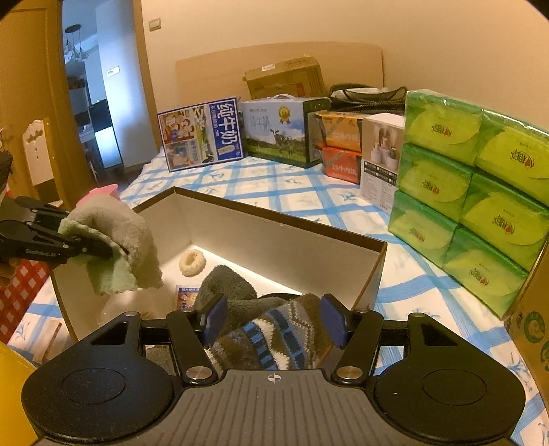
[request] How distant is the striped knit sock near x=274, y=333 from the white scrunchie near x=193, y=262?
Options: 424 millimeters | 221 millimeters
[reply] 221 millimeters
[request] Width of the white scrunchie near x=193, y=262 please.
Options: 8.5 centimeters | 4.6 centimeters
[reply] 4.6 centimeters
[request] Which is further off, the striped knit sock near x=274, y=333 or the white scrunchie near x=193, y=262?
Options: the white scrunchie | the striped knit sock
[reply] the white scrunchie
